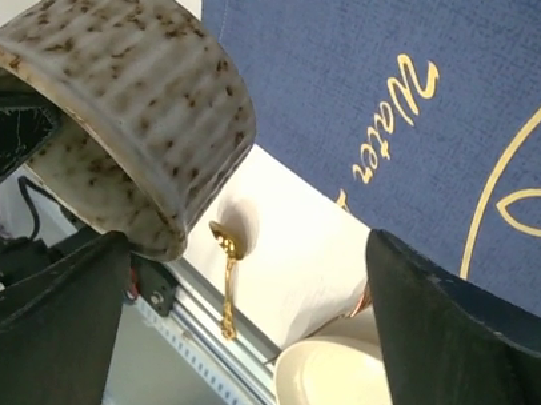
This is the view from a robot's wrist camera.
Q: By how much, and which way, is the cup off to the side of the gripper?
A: left 0.024 m
